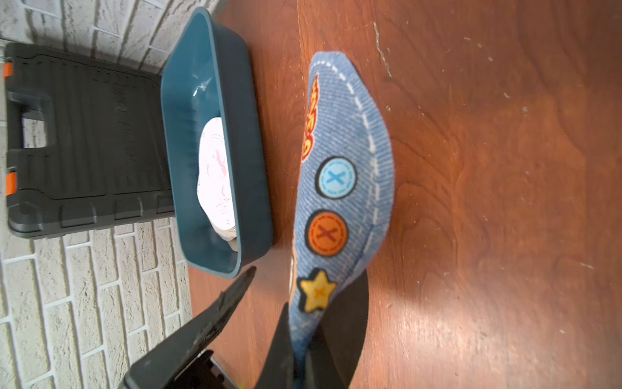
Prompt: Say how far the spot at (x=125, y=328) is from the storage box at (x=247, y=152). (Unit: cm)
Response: 67.0 centimeters

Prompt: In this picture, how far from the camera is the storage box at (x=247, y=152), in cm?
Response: 28.8 centimeters

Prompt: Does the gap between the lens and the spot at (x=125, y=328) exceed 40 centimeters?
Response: Yes

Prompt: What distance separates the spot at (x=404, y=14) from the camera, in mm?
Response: 178 millimeters

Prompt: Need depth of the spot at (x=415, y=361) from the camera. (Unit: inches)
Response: 8.0 inches

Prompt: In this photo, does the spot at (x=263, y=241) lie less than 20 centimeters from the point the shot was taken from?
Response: No

